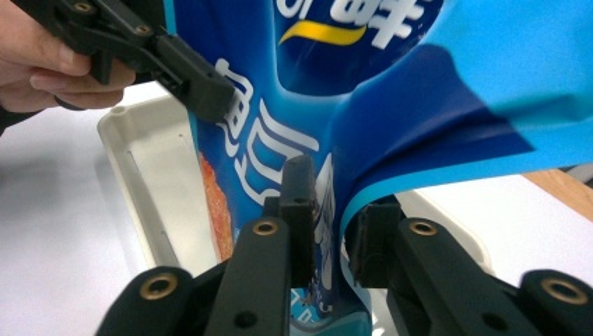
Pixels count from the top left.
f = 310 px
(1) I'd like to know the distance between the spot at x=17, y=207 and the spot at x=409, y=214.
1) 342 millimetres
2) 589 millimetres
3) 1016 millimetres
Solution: 1)
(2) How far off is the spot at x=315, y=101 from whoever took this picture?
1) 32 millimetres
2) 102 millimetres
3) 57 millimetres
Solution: 2)
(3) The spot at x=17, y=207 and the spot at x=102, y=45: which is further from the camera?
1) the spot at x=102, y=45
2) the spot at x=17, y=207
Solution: 2)
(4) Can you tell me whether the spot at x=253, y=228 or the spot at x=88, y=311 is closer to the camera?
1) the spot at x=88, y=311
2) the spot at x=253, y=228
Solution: 2)
